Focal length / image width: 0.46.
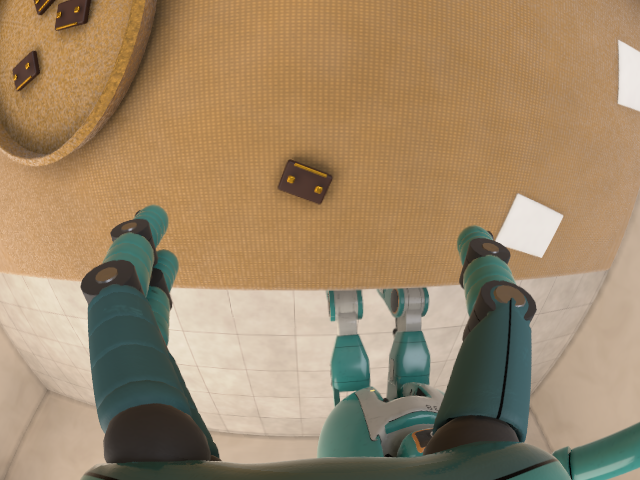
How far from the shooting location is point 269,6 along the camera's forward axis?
0.234 m

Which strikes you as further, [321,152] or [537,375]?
[537,375]

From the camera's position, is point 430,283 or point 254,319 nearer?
point 430,283

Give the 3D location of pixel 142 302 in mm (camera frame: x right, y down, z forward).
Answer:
(-44, 16, 64)

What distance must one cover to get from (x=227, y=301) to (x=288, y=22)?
1328 mm

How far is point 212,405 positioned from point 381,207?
2175mm

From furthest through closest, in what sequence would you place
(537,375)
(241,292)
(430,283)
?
(537,375) > (241,292) > (430,283)

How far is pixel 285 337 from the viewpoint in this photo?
1519 mm

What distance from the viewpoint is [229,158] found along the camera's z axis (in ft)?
1.022

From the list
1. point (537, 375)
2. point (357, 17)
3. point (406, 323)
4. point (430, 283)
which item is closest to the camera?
point (357, 17)

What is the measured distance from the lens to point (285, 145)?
0.308 meters

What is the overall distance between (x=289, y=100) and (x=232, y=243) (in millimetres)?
186

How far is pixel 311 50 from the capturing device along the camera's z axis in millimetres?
260

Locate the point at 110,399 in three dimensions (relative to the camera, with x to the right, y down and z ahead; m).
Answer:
(-0.035, 0.027, 0.036)

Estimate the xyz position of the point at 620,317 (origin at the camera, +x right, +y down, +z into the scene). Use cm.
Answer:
(216.4, 55.8, 129.7)

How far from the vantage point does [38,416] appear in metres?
1.698

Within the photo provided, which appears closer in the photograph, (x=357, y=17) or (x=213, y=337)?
(x=357, y=17)

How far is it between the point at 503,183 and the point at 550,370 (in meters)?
2.825

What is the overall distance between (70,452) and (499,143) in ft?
11.458

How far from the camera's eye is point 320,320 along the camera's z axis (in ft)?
4.809

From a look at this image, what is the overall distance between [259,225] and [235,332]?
1.308 meters

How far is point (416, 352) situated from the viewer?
793mm

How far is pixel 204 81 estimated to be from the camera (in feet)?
0.881
